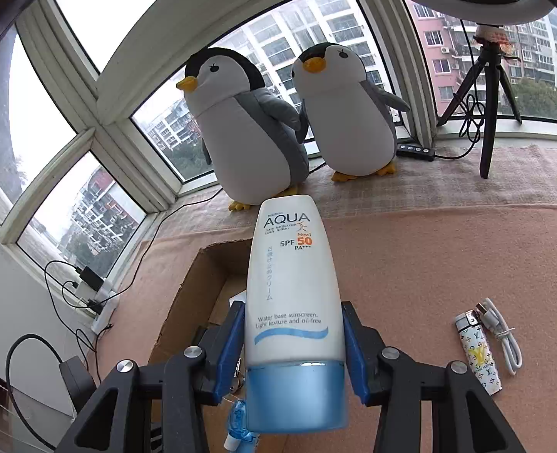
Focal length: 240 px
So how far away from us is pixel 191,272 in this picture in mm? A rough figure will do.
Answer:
291
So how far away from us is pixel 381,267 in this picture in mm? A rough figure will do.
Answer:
236
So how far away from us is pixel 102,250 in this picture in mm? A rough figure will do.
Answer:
568
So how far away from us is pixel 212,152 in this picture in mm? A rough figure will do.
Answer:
397
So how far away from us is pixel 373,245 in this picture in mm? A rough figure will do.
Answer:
260
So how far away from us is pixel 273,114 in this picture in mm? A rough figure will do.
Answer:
343
